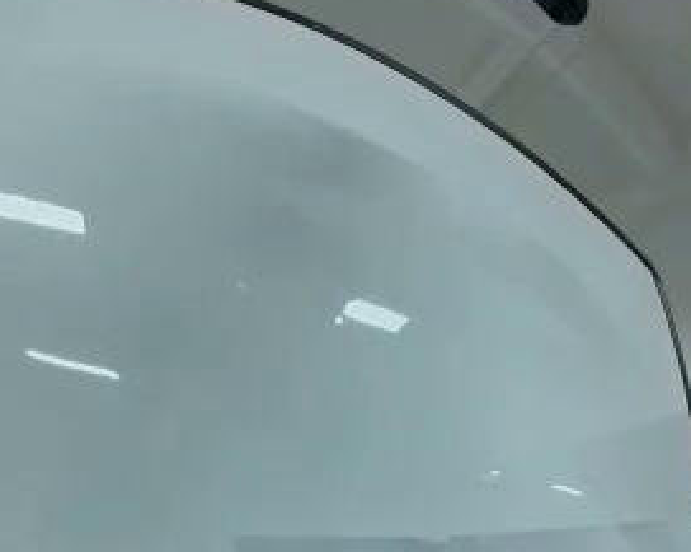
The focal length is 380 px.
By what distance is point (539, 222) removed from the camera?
0.356m

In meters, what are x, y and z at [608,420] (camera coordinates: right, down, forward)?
(0.211, 0.099, 0.261)

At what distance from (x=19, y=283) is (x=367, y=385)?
0.150m

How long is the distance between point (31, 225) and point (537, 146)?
2.891 m

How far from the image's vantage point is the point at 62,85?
0.608 ft

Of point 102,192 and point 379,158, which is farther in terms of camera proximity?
point 379,158

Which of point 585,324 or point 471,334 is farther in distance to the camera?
point 585,324

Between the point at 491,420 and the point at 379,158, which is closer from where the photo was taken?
the point at 491,420

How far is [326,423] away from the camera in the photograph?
0.479ft

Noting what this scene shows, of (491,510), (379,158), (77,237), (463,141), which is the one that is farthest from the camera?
(463,141)

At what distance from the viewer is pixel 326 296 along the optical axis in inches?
7.19

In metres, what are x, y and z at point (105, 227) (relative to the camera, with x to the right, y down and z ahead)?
(-0.099, -0.026, 0.149)

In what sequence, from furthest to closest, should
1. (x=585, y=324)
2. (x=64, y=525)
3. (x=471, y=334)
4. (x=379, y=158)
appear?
(x=585, y=324) → (x=379, y=158) → (x=471, y=334) → (x=64, y=525)

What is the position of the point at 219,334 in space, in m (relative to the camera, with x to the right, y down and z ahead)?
(-0.050, 0.021, 0.146)

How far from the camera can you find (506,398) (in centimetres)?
20.9

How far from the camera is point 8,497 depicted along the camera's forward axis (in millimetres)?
79

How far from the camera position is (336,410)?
152 mm

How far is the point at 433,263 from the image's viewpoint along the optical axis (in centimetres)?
23.6

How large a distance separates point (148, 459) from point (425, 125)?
0.323 meters

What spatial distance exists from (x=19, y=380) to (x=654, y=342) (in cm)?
56.6

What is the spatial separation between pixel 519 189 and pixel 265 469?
0.349 m

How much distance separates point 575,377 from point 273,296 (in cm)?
23.1

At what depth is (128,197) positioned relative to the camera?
0.163 m
